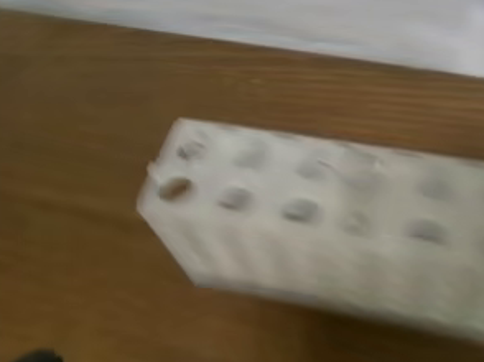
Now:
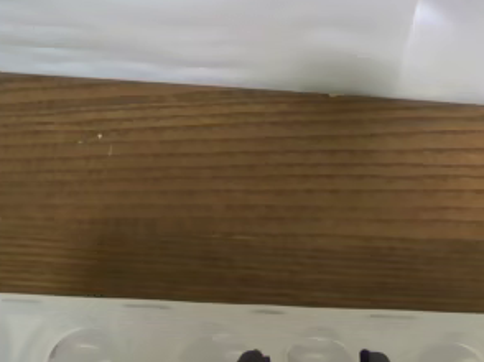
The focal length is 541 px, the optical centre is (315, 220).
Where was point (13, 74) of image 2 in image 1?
[206, 39]
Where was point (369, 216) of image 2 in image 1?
[426, 147]
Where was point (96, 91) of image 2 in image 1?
[257, 53]
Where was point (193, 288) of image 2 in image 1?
hidden
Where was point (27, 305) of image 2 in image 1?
[236, 138]
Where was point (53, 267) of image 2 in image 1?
hidden
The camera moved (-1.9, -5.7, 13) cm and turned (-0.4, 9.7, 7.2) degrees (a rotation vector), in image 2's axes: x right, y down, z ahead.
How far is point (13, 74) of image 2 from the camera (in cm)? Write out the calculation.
Match in image 1: (206, 39)
Lens distortion: small
With the camera's turn undone = (206, 39) rotated by (0.4, -9.7, -7.2) degrees = (82, 47)
Disparity in x = 82 - 13 = 69 px
Pixels from centre = 82 - 315 = -233 px
Depth = (focal length * move right - pixels from centre * move ahead) / disparity = (541 * (-1.9) - (-233) * 13) / 69 = (-1027.9 - (-3029)) / 69 = 2001.1 / 69 = 29.0 cm
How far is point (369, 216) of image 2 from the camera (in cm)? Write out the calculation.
Match in image 1: (426, 147)
Lens distortion: small
With the camera's turn undone = (426, 147) rotated by (0.4, -9.7, -7.2) degrees = (323, 137)
Disparity in y = 137 - 216 = -79 px
Pixels from centre = 137 - 220 = -83 px
Depth = (focal length * move down - pixels from centre * move ahead) / disparity = (541 * (-5.7) - (-83) * 13) / (-79) = (-3083.7 - (-1079)) / (-79) = -2004.7 / (-79) = 25.4 cm
